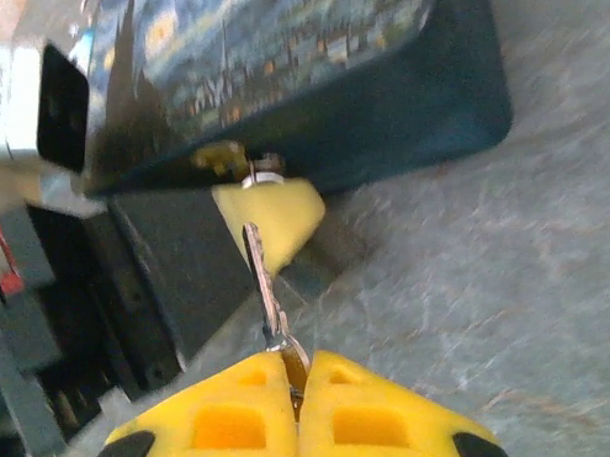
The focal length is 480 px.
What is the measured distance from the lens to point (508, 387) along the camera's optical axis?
153mm

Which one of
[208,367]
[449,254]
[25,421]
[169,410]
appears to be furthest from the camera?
[208,367]

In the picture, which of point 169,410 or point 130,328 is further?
point 130,328

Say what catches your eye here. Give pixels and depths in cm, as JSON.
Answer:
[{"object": "grey stone-patterned worktop", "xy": [544, 276], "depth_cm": 15.3}, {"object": "tiny padlock", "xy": [261, 166], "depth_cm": 17.2}]

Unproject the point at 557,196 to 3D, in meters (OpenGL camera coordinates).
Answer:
(0.082, 0.010, -0.156)

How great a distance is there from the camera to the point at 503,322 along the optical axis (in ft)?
0.518

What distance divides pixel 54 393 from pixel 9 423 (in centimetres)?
4.1

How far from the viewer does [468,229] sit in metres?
0.171

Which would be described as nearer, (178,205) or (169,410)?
(169,410)

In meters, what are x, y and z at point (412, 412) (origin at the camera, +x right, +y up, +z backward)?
(0.015, -0.026, -0.071)

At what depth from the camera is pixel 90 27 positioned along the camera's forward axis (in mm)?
440

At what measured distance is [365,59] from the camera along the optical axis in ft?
0.396

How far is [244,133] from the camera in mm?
155

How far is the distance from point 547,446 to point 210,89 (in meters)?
0.151

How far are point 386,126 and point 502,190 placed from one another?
0.049 metres

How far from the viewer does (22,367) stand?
0.127m

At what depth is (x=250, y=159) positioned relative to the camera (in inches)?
6.82
